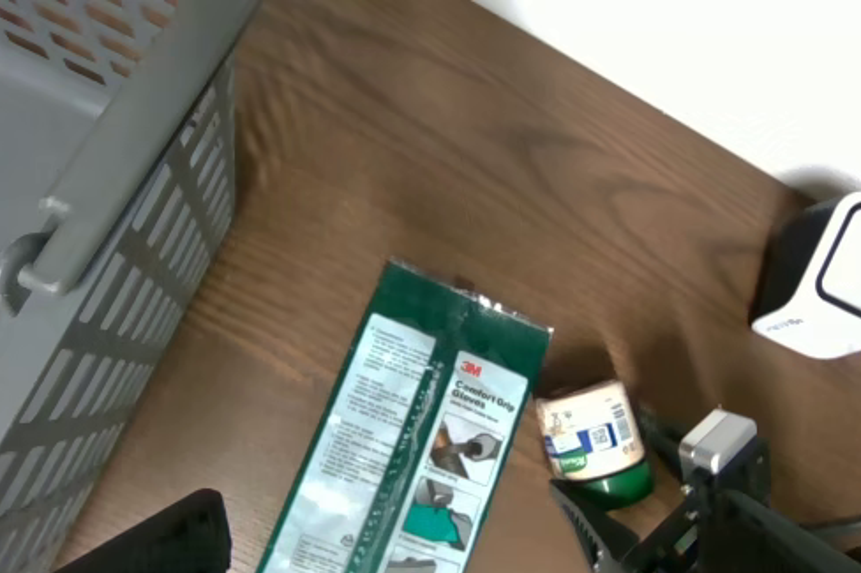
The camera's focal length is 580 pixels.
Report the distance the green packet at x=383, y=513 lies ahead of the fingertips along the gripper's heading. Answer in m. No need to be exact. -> 0.22
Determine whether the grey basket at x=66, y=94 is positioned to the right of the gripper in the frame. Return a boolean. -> False
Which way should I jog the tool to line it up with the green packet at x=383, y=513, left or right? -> left
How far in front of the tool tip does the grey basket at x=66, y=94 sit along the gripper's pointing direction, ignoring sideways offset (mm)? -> 328
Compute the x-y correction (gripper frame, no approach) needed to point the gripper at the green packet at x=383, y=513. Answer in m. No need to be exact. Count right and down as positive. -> (-0.06, 0.22)
